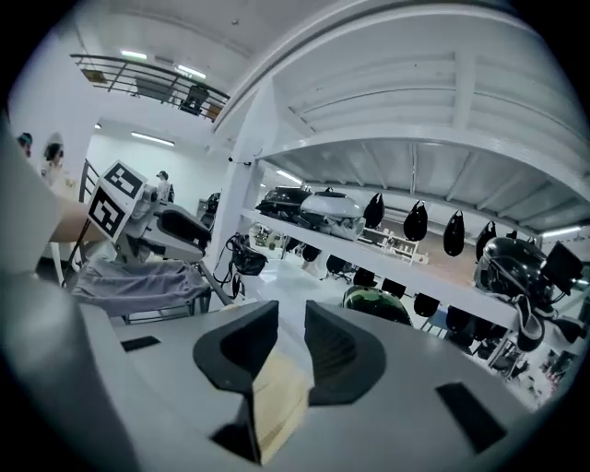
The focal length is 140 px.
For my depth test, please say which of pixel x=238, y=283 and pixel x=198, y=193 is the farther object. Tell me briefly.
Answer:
Pixel x=198, y=193 is deeper.
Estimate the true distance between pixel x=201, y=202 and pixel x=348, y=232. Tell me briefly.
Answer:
I'd say 446.2 cm.
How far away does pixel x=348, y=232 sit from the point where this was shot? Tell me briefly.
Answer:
About 71.5 cm from the camera.
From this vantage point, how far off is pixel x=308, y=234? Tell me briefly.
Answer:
Depth: 55.4 cm.
